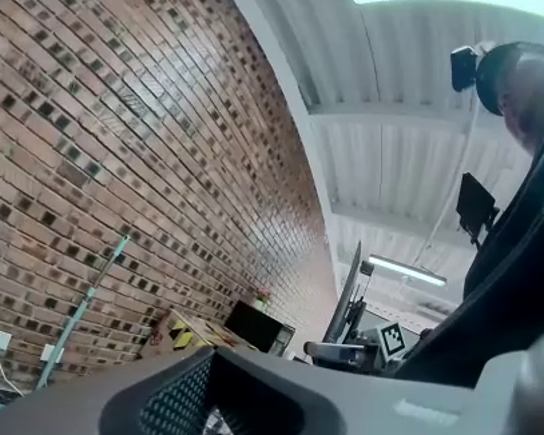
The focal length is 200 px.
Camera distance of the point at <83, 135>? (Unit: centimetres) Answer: roughly 49.7 cm
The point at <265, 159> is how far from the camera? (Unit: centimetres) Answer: roughly 143.3 cm
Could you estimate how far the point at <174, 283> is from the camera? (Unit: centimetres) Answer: roughly 93.9 cm
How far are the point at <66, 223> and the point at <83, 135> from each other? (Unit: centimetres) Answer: roughly 33.0 cm
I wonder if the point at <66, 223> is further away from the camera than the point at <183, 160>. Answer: nope
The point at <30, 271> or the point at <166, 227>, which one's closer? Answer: the point at <30, 271>
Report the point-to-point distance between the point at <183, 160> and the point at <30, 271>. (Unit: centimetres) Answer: roughly 80.3 cm
